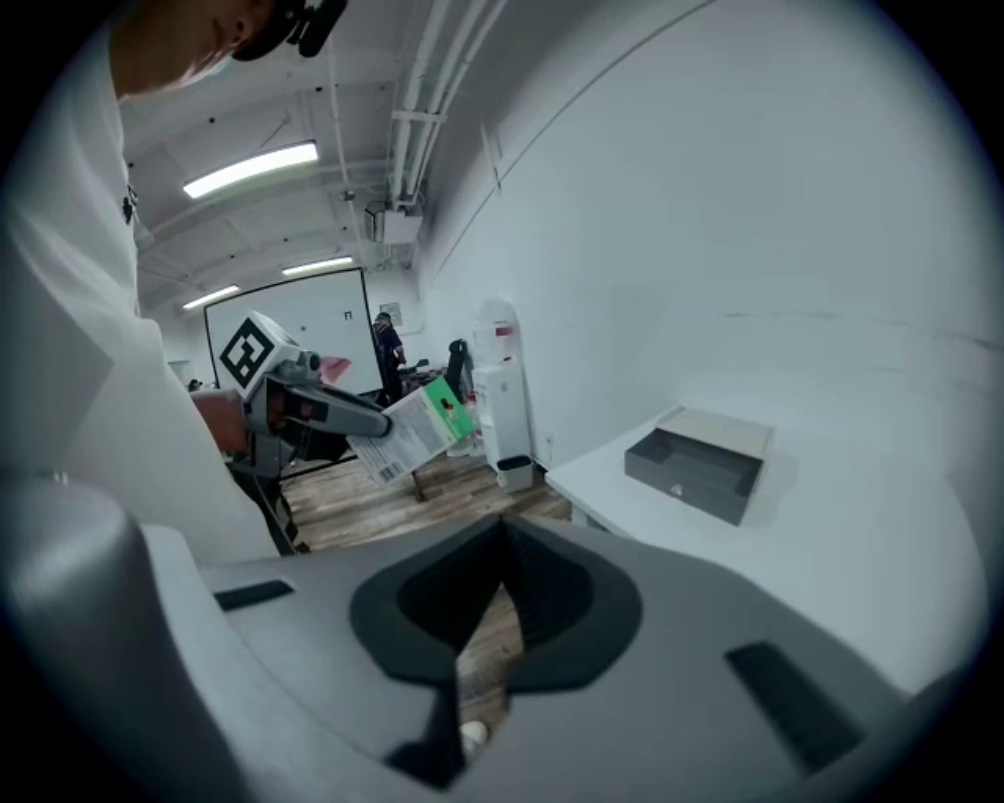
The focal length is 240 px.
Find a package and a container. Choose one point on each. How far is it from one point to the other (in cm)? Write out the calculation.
Package: at (413, 430), depth ≈ 24.3 cm
Container: at (698, 463), depth ≈ 40.0 cm
Difference in the image plane ≈ 50.8 cm
Depth difference = 40.0 − 24.3 = 15.7 cm
Straight-line distance = √(difference in the image plane² + depth difference²) = √(50.8² + 15.7²) = 53.2 cm
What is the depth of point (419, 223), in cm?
273.2
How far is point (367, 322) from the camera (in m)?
1.448
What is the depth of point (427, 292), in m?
3.731
